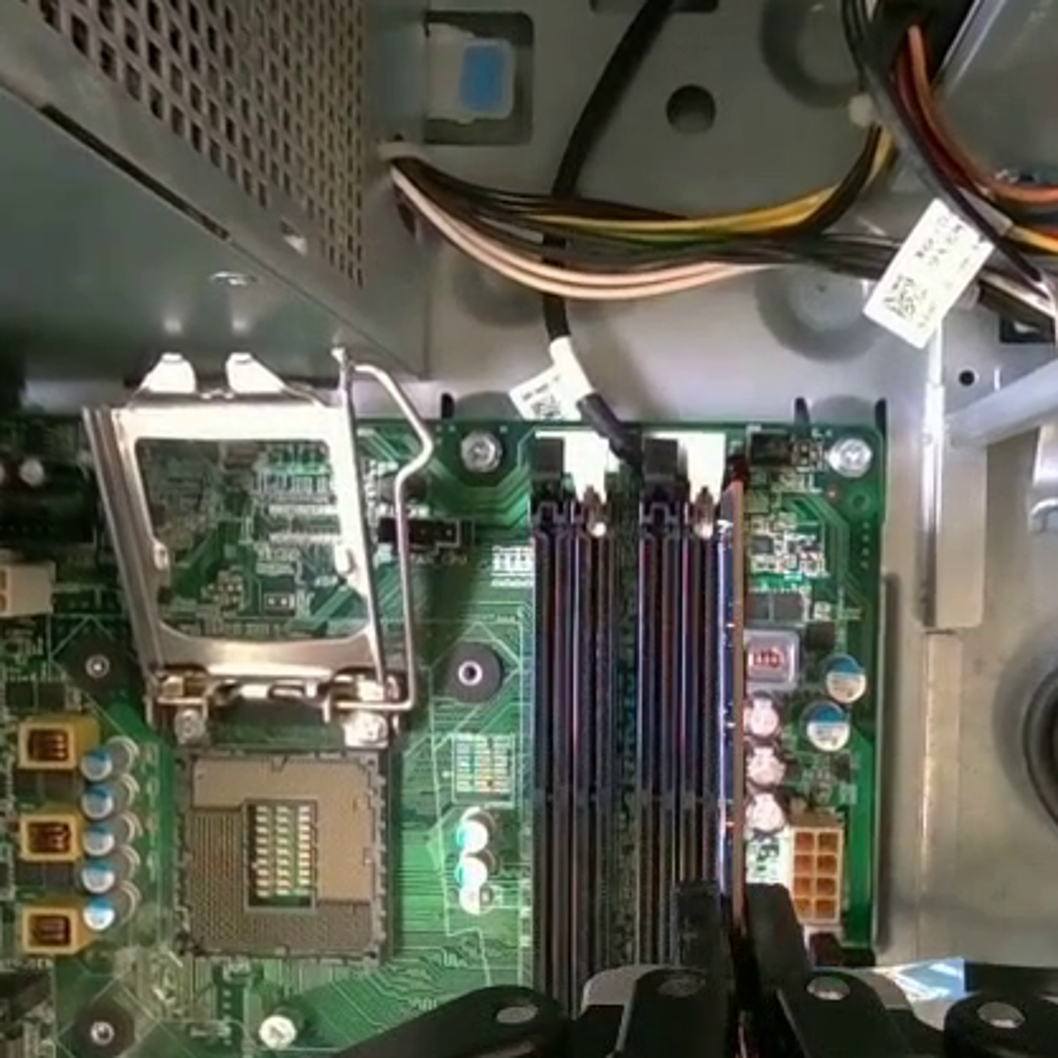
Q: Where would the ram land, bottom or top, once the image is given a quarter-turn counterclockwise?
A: top
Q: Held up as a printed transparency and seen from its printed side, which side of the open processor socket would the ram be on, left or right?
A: right
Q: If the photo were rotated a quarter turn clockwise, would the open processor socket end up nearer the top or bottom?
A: top
